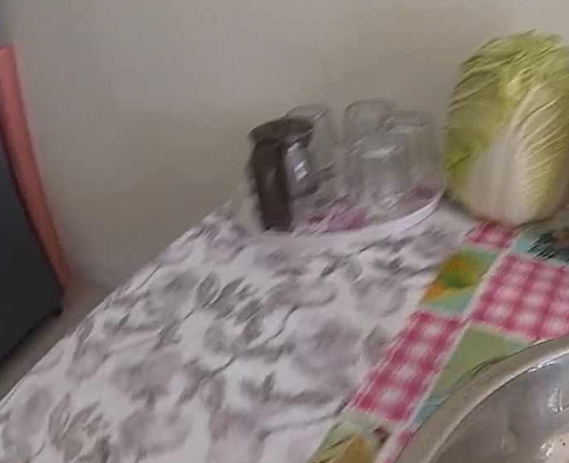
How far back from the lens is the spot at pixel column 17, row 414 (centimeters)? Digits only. 43.6
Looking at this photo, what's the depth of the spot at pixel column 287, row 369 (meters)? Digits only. 0.406
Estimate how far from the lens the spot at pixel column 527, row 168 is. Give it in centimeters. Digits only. 46.7
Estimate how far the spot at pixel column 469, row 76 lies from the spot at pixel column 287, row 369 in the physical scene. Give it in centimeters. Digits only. 33.3
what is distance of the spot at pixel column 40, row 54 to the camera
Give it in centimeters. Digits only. 115.1
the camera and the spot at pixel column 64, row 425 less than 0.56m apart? yes
